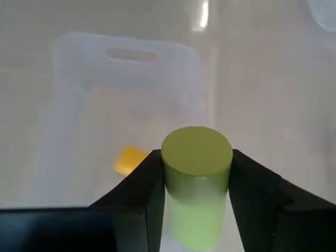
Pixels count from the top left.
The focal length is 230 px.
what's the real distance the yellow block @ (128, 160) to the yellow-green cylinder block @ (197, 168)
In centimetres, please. 15.1 cm
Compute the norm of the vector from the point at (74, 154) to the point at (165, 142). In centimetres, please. 19.1 cm
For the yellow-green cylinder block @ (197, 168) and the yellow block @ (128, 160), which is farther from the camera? the yellow block
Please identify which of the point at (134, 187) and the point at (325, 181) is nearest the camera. the point at (134, 187)
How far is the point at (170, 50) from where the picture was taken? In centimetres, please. 22.4 cm
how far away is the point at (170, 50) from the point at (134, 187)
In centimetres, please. 18.2 cm
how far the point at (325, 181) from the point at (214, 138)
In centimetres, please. 24.6 cm
